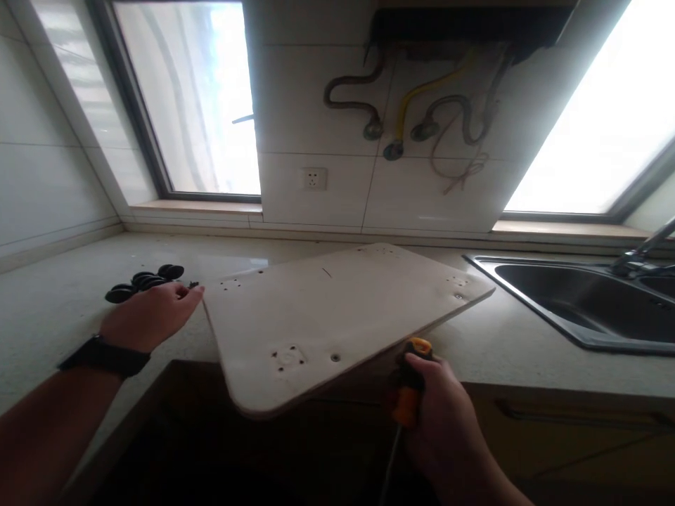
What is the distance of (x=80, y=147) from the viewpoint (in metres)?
0.591

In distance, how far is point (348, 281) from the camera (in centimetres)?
40.9

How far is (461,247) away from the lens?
89.8cm

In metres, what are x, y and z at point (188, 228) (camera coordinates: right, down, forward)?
(-0.582, -0.129, 0.797)

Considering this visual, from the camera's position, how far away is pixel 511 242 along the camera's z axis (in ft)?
2.981

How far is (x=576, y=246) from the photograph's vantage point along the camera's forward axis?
3.150 ft

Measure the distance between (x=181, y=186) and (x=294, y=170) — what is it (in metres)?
0.648

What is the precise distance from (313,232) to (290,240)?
9.8 centimetres

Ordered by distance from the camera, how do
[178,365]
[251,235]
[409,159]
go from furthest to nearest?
[251,235] > [409,159] > [178,365]

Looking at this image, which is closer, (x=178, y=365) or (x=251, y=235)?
(x=178, y=365)

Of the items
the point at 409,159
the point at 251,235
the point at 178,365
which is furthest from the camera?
the point at 251,235

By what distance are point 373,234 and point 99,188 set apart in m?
0.996

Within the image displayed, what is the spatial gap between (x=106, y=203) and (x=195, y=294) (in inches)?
32.13

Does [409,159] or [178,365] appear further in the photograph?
[409,159]

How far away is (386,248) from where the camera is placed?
1.903ft

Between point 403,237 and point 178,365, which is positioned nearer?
point 178,365

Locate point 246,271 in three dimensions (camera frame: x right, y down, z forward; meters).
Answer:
(-0.185, 0.050, 0.428)

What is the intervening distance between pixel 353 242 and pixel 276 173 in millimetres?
409

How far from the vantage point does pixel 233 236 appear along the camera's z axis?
807 millimetres

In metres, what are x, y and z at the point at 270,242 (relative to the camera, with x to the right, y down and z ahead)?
(-0.256, -0.056, 0.811)

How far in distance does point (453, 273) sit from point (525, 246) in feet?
2.139

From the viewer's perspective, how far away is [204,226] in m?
0.794

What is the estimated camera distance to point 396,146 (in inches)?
24.22
